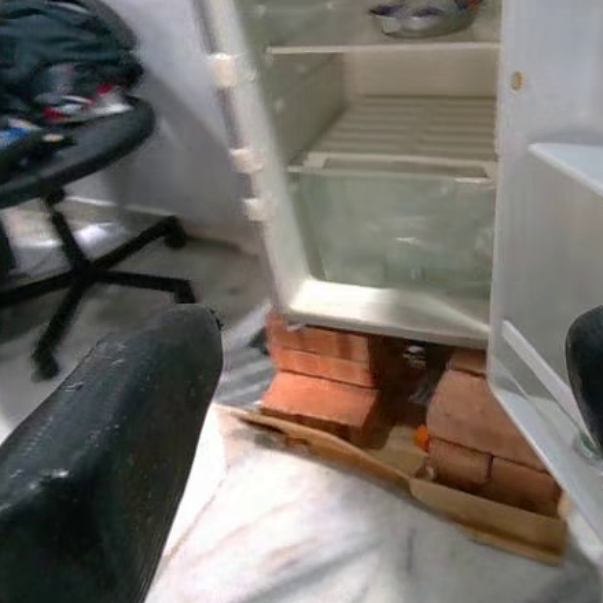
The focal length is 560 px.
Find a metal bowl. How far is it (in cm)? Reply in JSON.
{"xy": [422, 10], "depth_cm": 71.5}
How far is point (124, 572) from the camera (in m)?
0.067
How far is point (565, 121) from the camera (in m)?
0.512
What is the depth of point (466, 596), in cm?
81.4
